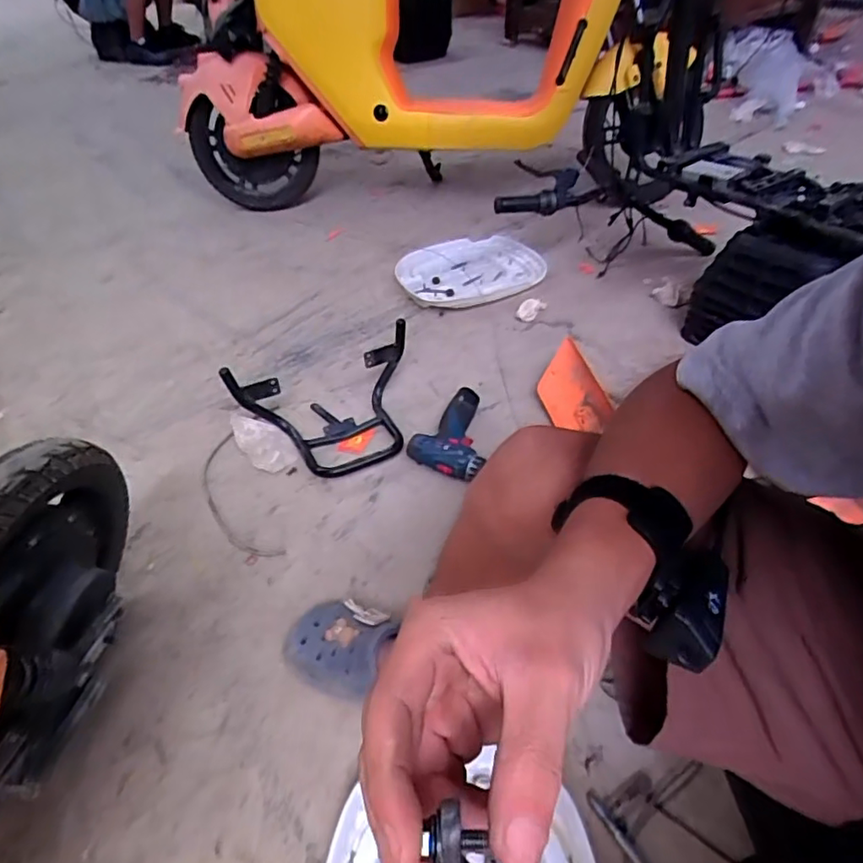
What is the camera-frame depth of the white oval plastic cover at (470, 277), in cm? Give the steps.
Edge pixels: (401, 286), (541, 256)
Actual size across the view ≈ 37.1 cm
Size in the image = sqrt((541 - 401)^2 + (286 - 256)^2) = 143 px
Focal length ≈ 580 px
Distance = focal length * actual size / size in the image = 580 * 37.1 / 143 = 150.5 cm
